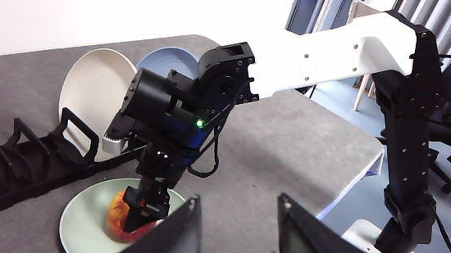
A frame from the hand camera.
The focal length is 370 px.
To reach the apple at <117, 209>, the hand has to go left.
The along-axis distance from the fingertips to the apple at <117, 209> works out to 34.0 cm.
